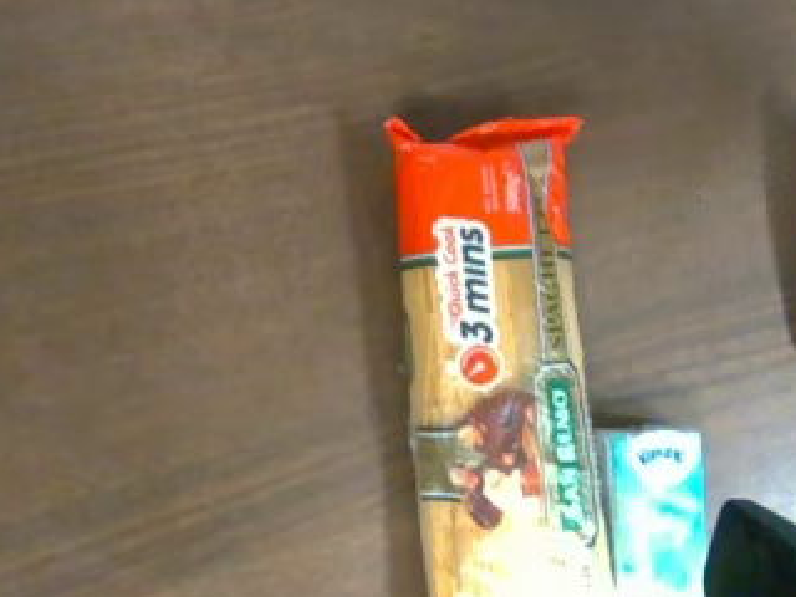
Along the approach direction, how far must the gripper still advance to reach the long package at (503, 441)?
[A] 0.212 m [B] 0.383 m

A

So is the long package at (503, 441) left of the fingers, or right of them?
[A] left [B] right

B

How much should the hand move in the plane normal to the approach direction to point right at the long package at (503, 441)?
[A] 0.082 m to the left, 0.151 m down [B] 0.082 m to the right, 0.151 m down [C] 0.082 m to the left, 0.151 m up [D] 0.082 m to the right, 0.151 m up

B

